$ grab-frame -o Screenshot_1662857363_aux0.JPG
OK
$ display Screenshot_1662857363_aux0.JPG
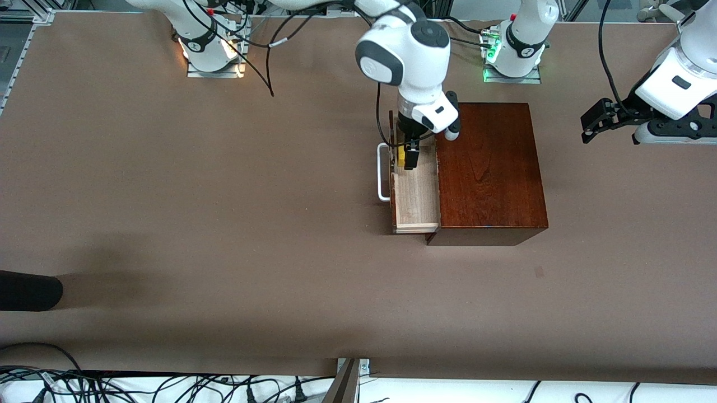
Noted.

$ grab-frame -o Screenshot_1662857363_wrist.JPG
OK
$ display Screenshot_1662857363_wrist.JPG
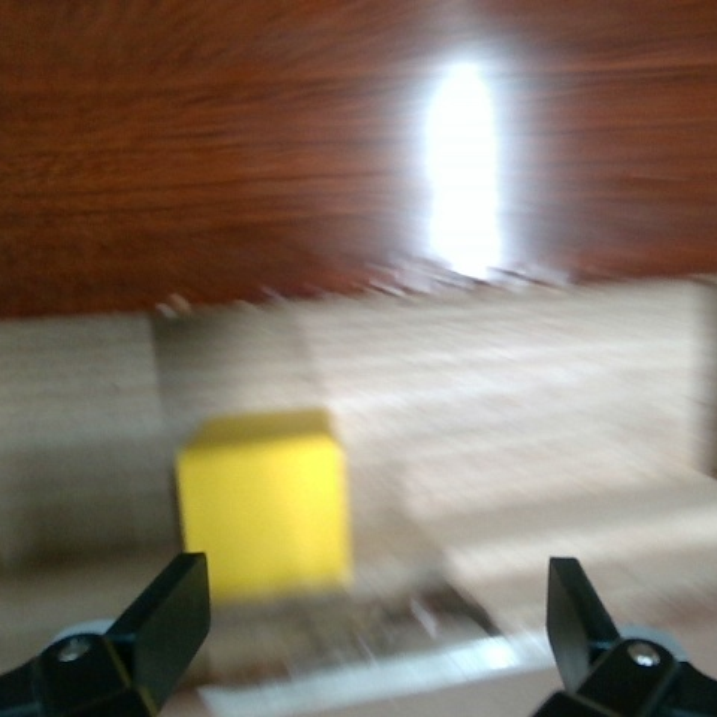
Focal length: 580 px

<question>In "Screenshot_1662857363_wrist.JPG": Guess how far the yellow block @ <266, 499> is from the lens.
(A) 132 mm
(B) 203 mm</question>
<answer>(B) 203 mm</answer>
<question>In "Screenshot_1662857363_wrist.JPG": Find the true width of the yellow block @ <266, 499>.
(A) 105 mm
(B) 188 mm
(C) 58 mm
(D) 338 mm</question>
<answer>(C) 58 mm</answer>
